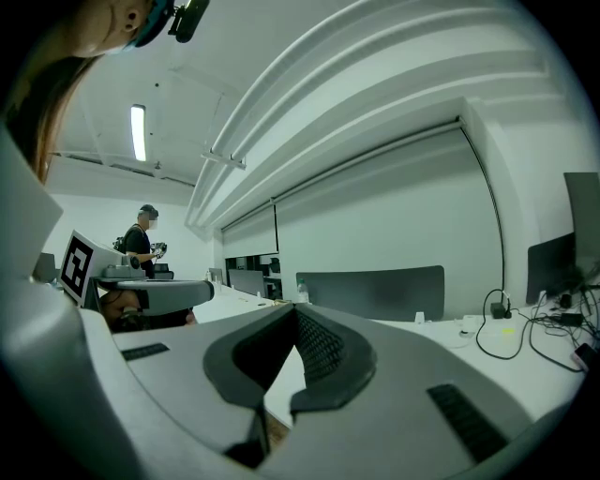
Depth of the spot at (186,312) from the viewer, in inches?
5.3 inches
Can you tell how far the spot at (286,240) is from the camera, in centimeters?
148.3 centimeters
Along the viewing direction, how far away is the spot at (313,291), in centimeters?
85.9 centimeters
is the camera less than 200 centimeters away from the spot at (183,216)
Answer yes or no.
No
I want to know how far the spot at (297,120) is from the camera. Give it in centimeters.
96.3 centimeters
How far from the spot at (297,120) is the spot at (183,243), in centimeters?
344.5 centimeters
